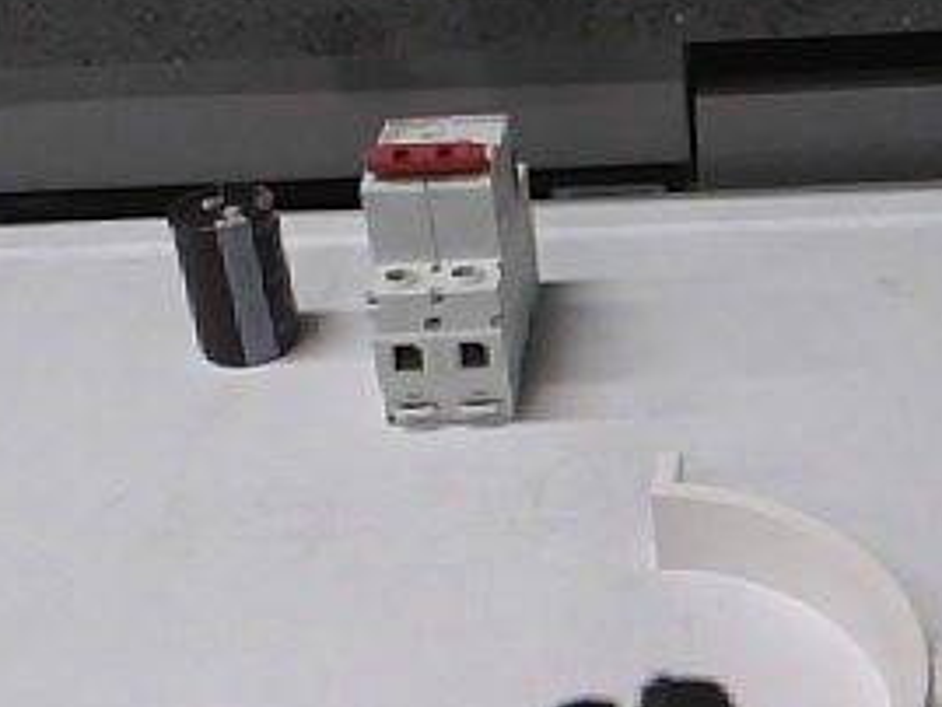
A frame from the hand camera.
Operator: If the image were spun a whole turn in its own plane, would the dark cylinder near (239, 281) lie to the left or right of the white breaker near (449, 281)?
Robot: left
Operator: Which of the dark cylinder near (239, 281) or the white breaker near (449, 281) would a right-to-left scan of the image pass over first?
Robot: the white breaker
